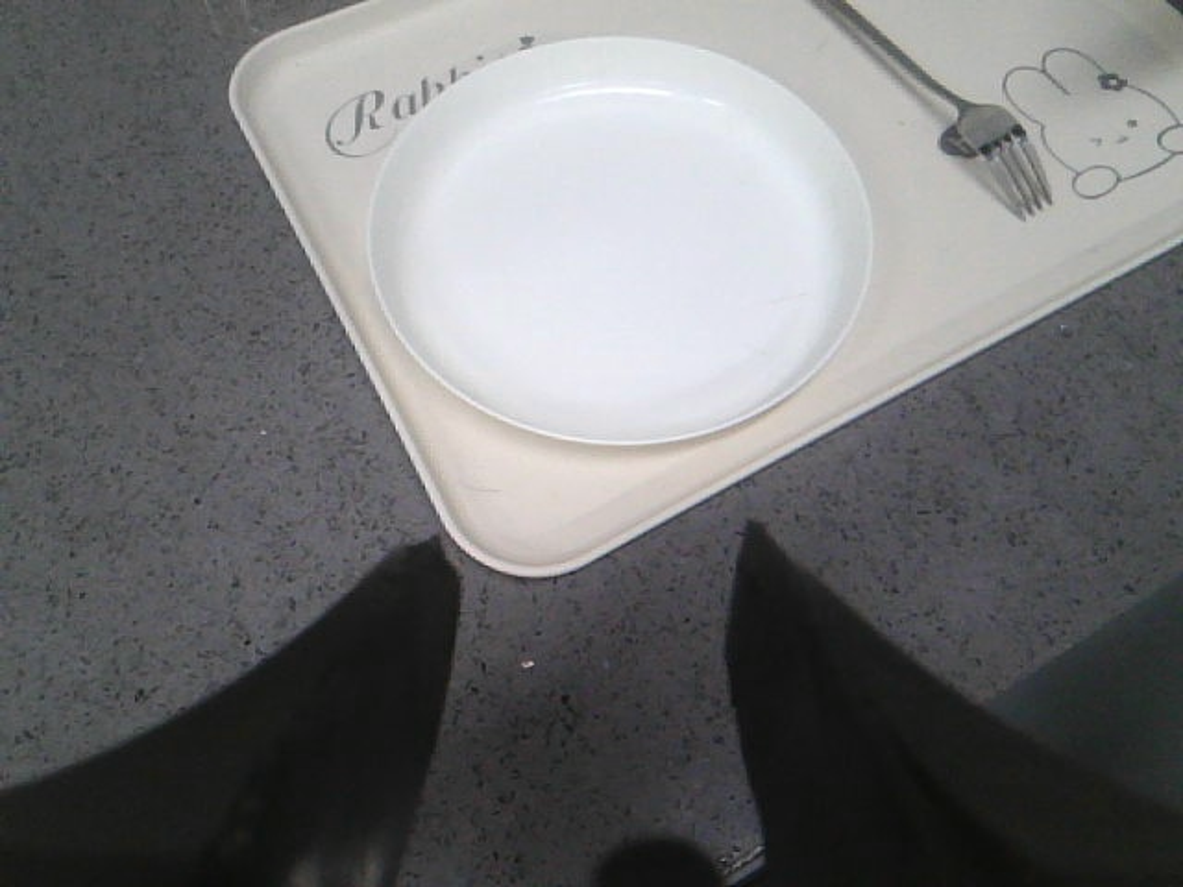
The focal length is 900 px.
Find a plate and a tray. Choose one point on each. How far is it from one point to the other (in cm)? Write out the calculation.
Plate: pixel (621, 226), depth ≈ 35.5 cm
Tray: pixel (963, 272), depth ≈ 34.8 cm
Difference in the image plane ≈ 13.2 cm
Depth difference = 35.5 - 34.8 = 0.7 cm
Distance = √(difference in the image plane² + depth difference²) = √(13.2² + 0.7²) = 13.2 cm
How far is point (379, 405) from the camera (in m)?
0.32
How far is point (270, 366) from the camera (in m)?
0.33
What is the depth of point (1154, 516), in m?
0.30
